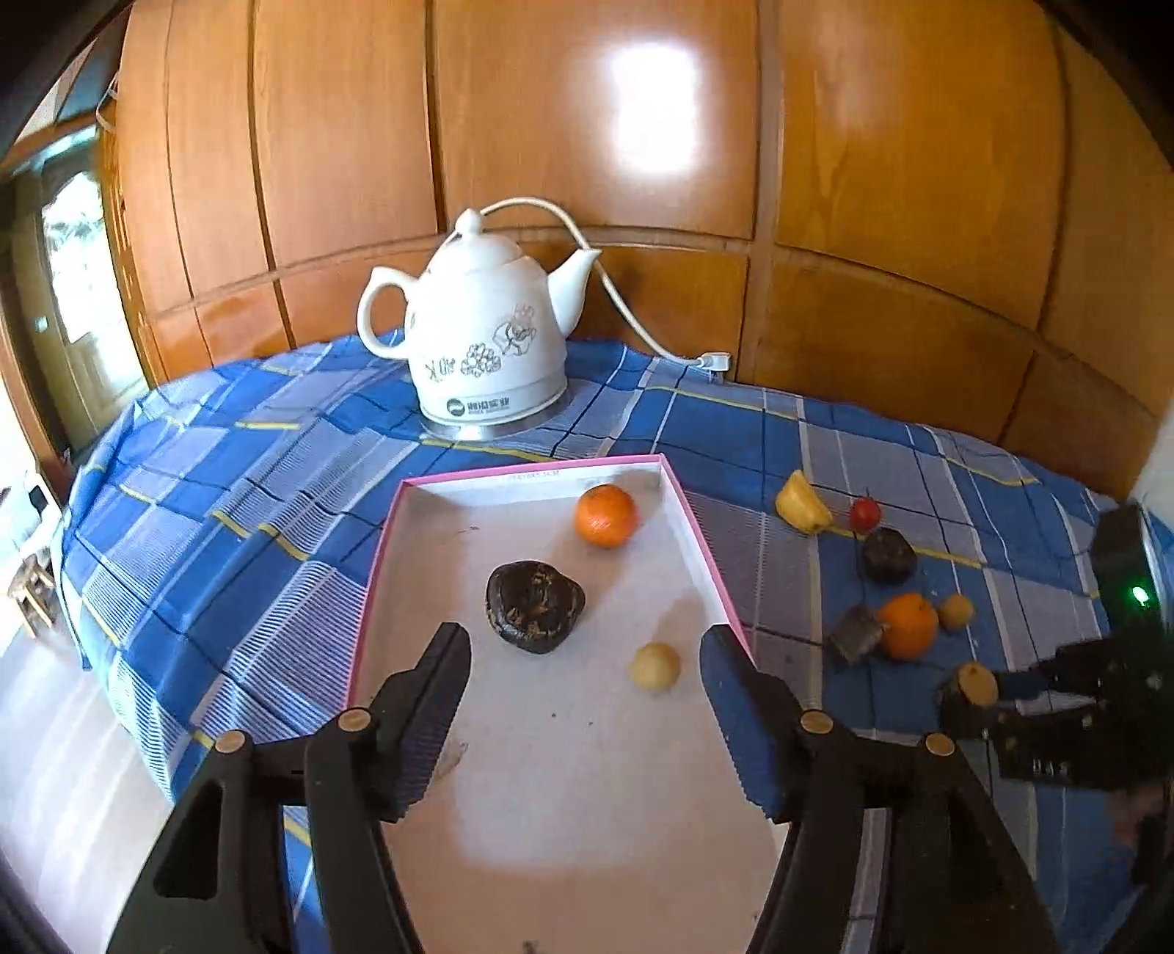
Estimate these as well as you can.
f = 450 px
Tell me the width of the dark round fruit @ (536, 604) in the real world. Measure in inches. Roughly 1.9 in
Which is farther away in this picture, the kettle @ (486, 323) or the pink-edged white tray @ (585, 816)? The kettle
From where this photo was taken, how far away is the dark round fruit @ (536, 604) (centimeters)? Roughly 22.1 cm
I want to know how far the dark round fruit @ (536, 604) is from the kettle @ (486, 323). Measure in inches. Roughly 9.1 in
